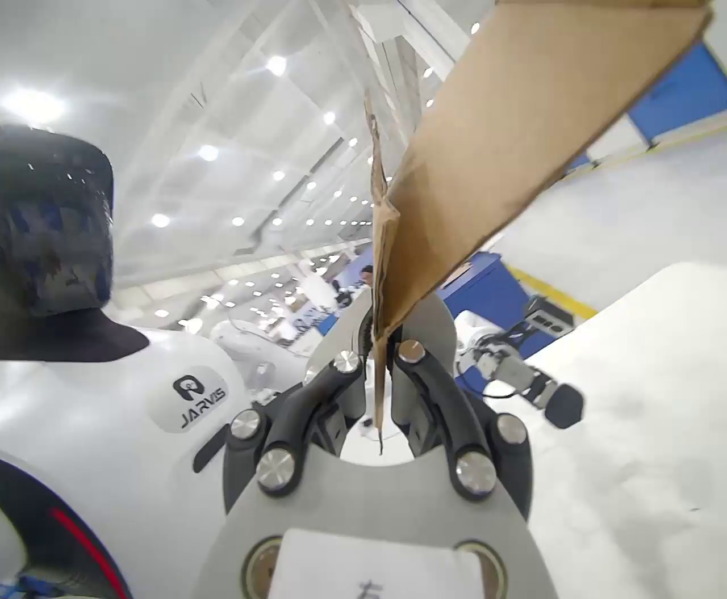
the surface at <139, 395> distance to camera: 258 millimetres
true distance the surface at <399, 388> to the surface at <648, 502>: 490 millimetres
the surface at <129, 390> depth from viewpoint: 255 millimetres
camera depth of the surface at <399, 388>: 90 millimetres
